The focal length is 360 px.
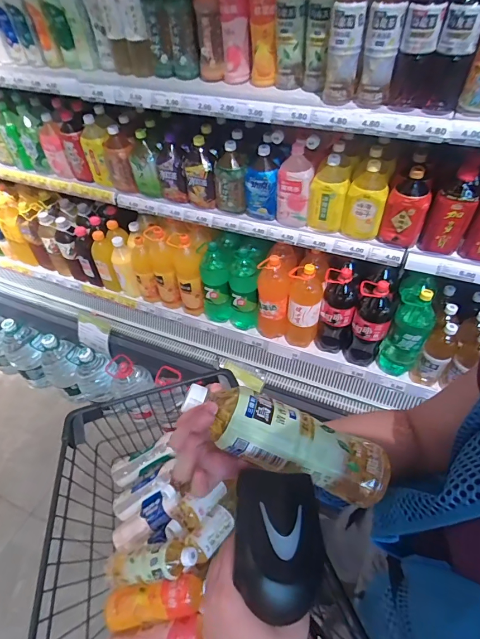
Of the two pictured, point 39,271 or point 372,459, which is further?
point 39,271

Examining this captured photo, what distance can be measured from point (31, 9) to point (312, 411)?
1.349m

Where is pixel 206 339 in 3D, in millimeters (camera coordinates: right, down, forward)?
(-125, 75, 1376)

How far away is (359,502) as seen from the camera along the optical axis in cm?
35.4

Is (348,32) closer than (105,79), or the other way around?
(348,32)

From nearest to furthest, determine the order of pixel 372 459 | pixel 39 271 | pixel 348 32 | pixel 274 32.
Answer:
pixel 372 459
pixel 348 32
pixel 274 32
pixel 39 271

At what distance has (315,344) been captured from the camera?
3.990 feet

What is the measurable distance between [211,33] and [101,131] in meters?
0.441

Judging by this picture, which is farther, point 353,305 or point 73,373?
point 73,373

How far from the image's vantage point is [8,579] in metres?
1.202

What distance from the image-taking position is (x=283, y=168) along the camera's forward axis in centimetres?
90.7

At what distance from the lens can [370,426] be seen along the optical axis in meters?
0.421

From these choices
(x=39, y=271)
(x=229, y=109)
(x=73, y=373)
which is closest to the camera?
(x=229, y=109)

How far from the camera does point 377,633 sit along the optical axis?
435 mm

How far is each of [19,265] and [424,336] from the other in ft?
5.330

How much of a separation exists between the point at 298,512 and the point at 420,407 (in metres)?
0.204

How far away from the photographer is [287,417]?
13.51 inches

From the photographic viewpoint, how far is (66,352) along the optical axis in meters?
1.425

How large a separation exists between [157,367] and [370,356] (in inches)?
29.32

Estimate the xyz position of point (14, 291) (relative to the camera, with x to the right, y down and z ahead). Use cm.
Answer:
(-98.9, -12.3, 159.7)

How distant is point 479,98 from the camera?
63.9 cm

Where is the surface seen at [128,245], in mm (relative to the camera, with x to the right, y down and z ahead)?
(-418, -280, 1370)

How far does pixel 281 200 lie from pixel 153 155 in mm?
404
